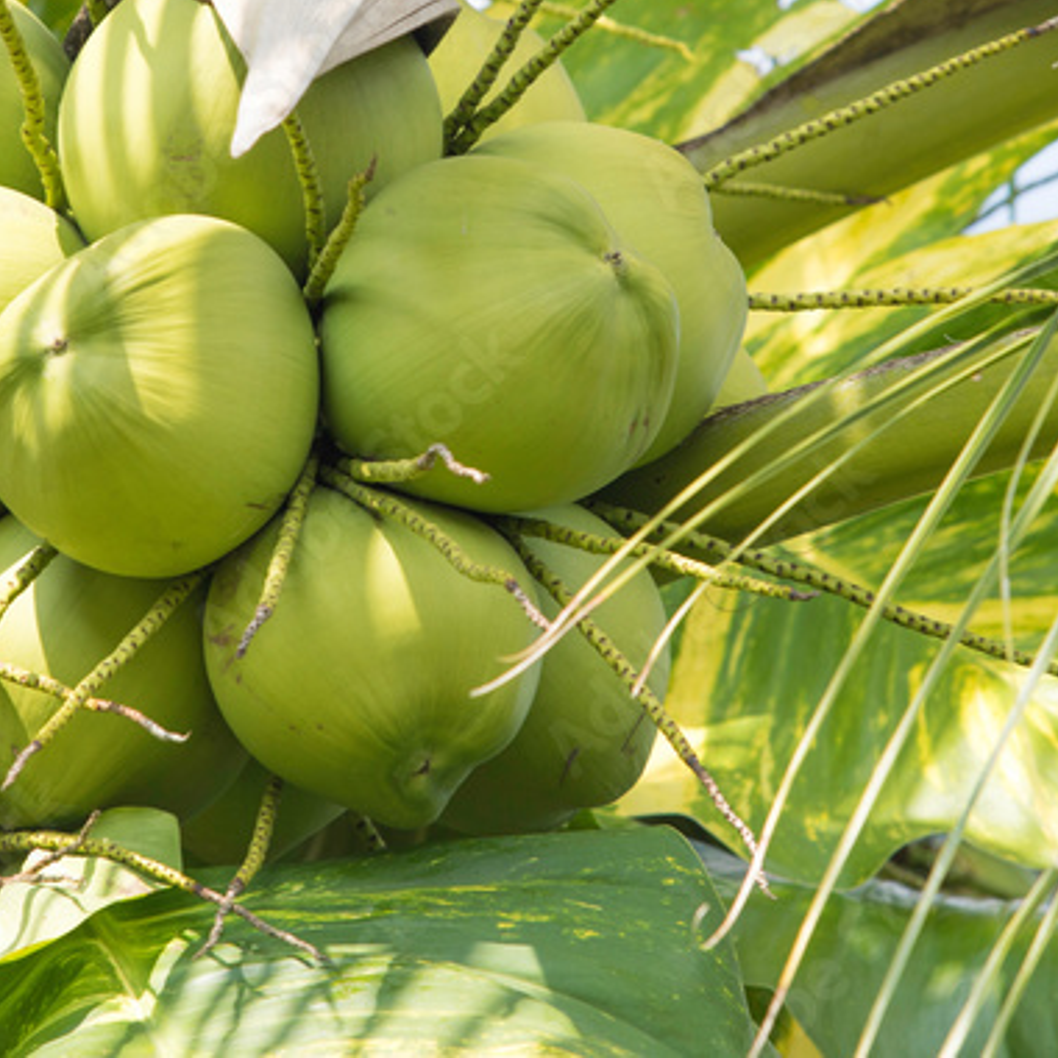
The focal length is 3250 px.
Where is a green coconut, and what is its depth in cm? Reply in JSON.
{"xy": [190, 118], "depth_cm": 162.9}
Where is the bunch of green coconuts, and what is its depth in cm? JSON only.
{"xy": [162, 396], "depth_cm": 153.4}
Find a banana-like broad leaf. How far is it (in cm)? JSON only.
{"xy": [975, 700], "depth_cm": 198.9}
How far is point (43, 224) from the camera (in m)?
1.659
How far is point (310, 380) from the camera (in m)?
1.599
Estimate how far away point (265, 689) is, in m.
1.583
